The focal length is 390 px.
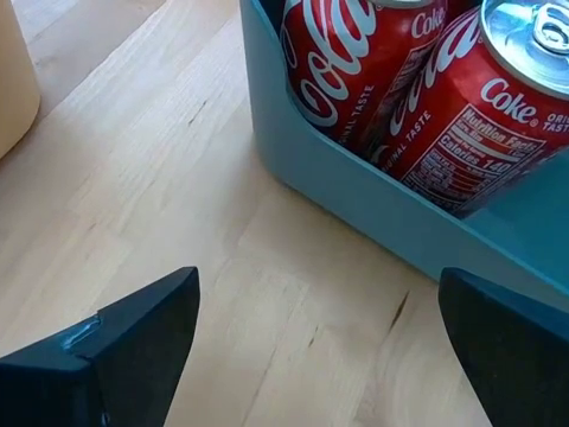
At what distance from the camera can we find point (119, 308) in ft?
0.256

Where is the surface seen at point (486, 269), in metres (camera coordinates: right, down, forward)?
(0.087, 0.024, 0.168)

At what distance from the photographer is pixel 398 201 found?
0.536 feet

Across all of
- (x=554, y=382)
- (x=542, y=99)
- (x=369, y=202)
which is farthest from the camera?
(x=369, y=202)

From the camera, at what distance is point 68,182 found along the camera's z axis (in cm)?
21.1

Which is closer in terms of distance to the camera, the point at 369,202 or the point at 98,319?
the point at 98,319

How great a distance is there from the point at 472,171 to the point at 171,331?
12.9 centimetres

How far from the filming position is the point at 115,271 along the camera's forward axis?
19.7 cm

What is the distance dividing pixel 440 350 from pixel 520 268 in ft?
0.261

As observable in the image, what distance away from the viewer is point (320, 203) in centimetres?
21.5

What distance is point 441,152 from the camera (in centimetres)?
15.6

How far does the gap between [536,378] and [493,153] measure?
0.096m

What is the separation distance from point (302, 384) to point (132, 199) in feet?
0.445

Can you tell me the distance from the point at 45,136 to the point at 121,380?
0.667 ft

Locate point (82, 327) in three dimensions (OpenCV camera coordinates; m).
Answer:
(-0.037, 0.021, 0.069)

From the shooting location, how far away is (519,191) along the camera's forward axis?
25.7cm

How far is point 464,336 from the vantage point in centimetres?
9.2

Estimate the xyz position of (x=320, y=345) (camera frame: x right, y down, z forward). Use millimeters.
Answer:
(19, 69, 201)

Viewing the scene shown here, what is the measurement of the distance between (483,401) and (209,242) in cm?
15.5

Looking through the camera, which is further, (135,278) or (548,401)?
(135,278)

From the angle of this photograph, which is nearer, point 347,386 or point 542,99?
point 542,99

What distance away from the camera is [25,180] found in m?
0.207

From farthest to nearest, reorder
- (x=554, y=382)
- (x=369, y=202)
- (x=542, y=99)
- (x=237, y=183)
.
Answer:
(x=237, y=183) > (x=369, y=202) > (x=542, y=99) > (x=554, y=382)
